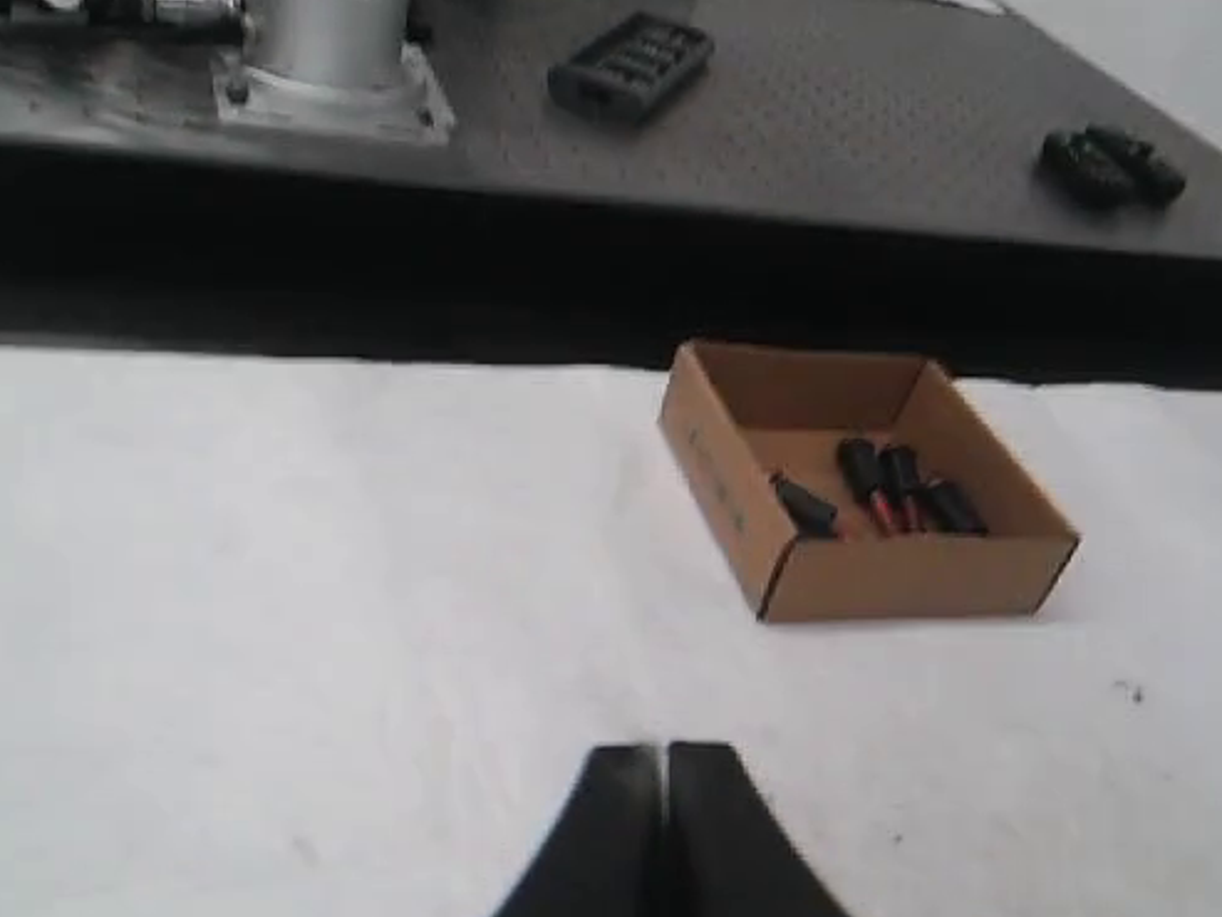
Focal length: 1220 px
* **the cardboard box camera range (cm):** 53.8
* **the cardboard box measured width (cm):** 17.0
